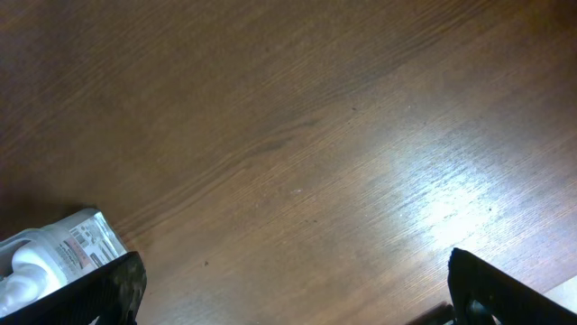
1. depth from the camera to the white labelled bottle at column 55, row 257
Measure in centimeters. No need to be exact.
Close to 27 cm.
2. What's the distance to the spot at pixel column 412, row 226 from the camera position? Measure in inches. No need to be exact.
Around 15 in.
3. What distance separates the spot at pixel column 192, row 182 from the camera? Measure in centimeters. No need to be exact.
Roughly 36 cm from the viewpoint.
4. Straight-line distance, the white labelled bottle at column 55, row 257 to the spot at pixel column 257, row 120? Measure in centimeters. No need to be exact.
Approximately 24 cm.
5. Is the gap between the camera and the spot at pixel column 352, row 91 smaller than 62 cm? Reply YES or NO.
YES
